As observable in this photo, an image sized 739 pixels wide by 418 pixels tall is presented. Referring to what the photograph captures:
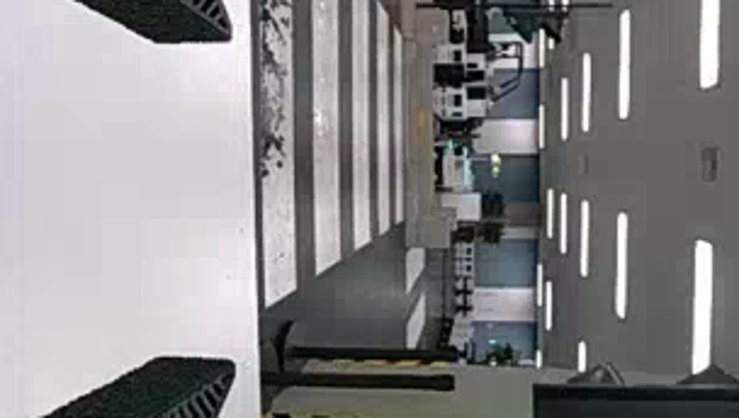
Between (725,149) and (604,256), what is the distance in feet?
12.55

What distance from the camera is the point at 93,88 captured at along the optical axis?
0.40 m

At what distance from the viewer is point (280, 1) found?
2677mm

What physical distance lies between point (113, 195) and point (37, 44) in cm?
11.4

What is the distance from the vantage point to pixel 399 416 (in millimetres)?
2398

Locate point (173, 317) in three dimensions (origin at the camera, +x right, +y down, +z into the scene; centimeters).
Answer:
(-17.1, 9.6, 49.2)

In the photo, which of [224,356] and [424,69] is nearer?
[224,356]

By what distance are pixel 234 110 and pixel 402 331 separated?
20.254 ft

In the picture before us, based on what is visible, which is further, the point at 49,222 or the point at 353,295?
the point at 353,295

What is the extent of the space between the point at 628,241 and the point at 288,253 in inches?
178.99

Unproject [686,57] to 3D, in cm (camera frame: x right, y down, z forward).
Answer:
(266.8, -128.2, 412.3)

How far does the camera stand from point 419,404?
2496 mm

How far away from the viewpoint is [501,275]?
11494mm

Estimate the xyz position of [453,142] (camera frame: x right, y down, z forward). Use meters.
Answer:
(1.529, -1.209, 9.424)

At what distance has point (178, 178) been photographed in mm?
497

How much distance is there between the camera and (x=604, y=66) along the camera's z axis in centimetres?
709.0

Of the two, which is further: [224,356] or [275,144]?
[275,144]

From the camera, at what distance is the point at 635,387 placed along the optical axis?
4.888ft

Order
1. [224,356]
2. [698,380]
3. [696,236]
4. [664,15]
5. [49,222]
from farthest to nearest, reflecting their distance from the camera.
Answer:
[664,15], [696,236], [698,380], [224,356], [49,222]

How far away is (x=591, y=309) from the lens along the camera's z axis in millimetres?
7714

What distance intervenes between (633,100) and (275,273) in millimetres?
4845

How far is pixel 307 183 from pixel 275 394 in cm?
116.6

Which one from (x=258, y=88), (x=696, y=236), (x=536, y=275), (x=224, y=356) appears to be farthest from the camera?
(x=536, y=275)
